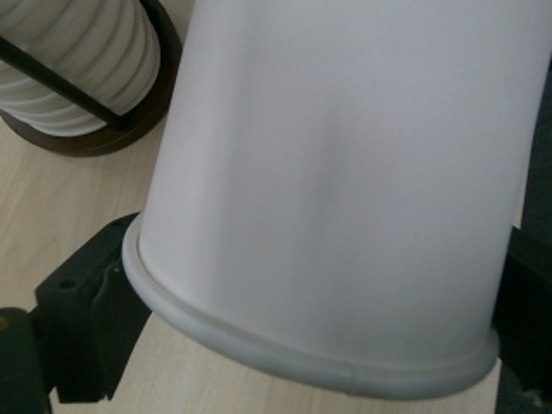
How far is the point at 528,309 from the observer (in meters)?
0.067

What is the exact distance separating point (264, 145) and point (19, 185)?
0.658 ft

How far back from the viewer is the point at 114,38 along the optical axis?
0.516ft

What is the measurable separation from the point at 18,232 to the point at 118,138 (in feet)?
0.248

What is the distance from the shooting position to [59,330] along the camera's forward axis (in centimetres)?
6.1

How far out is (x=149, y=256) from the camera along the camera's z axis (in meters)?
0.070

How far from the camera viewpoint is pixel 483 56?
5.7cm

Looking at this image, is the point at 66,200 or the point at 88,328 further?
the point at 66,200

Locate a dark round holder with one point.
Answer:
[109,142]

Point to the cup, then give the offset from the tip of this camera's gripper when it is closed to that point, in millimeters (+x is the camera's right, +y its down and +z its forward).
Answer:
[351,173], offset (5, -13, -54)

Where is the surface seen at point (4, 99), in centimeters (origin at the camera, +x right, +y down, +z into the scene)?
(-11.2, -4.4, 15.0)

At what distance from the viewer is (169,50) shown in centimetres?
20.2

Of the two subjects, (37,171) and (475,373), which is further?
(37,171)

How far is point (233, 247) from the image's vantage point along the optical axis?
6.2 cm

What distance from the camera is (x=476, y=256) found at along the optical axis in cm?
6.3

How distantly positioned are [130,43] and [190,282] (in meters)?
0.146

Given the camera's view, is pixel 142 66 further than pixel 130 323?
Yes

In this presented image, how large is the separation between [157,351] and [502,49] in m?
0.190

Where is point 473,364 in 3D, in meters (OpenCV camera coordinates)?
(0.034, 0.027, 0.065)
